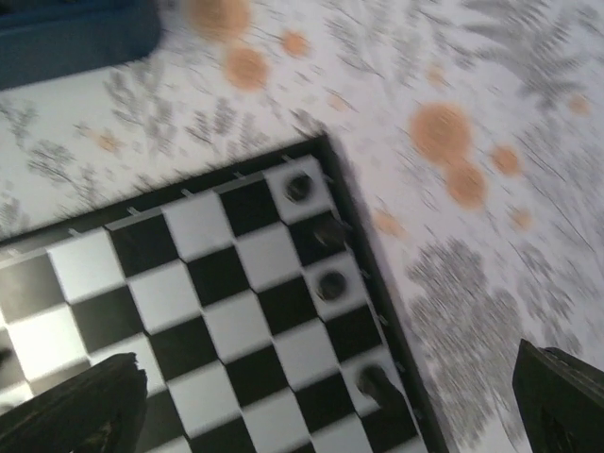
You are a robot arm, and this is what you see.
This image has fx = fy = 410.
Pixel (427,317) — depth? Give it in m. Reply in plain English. From the viewpoint of this photo, pixel (427,317) is 0.27 metres away.
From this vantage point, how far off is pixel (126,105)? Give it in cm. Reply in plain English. The camera sees pixel (126,105) at a depth of 26 centimetres.
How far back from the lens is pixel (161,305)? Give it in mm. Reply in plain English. The depth of pixel (161,305) is 238 millimetres.
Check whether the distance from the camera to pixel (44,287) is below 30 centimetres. Yes
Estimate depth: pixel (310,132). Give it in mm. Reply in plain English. The camera is separated from pixel (310,132) by 274 millimetres.
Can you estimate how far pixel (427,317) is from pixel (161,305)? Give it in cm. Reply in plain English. The vector from pixel (161,305) to pixel (427,317) has a length of 17 centimetres.
